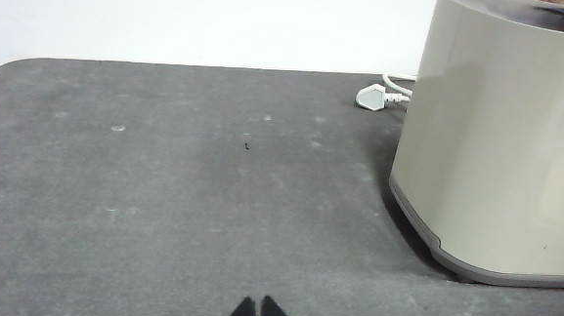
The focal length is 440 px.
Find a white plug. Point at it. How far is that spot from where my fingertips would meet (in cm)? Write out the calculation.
Where the fingertips would meet: at (262, 308), depth ≈ 12.3 cm
White plug: at (371, 98), depth ≈ 59.2 cm
Ahead = object depth − fingertip depth = 59.2 − 12.3 = 46.9 cm
Right of the fingertips ≈ 15.0 cm
Down from the fingertips ≈ -16.8 cm
Distance = √(ahead² + right² + down²) = √(46.9² + 15.0² + (-16.8)²) = 52.0 cm
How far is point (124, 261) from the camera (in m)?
0.311
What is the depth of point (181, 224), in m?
0.352
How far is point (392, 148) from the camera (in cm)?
49.8
